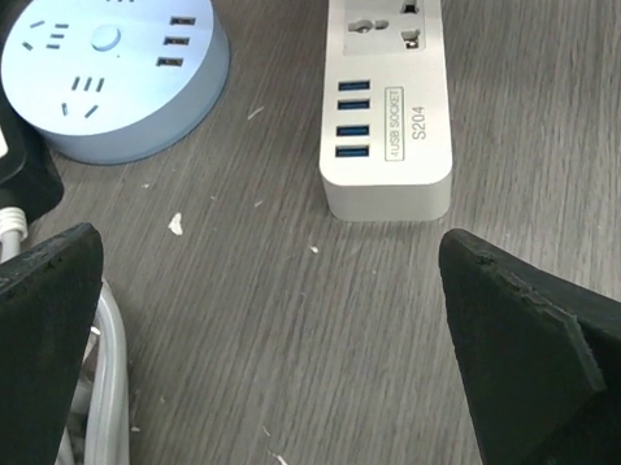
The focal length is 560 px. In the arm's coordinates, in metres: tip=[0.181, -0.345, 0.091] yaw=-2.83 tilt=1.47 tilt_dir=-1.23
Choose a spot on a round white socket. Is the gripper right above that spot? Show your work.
Round white socket: pixel (117, 53)
Going straight down, the gripper lands at: (320, 327)
Gap right in the image: about -0.085 m
Gap up in the image: about 0.123 m
Image right, in the arm's axes = (cos(yaw), sin(yaw)) = (cos(-2.83), sin(-2.83)) = (-0.952, -0.307)
Image up, in the arm's axes = (-sin(yaw), cos(yaw)) = (0.307, -0.952)
Move = gap right * image right + gap up * image up = -0.085 * (-0.952, -0.307) + 0.123 * (0.307, -0.952) = (0.119, -0.091) m
Target = tip + move = (0.181, -0.345) + (0.119, -0.091) = (0.300, -0.436) m
Distance to move = sqrt(0.119^2 + (-0.091)^2) = 0.150 m
Lined up (within 0.02 m)? 0.150 >= 0.02, so no
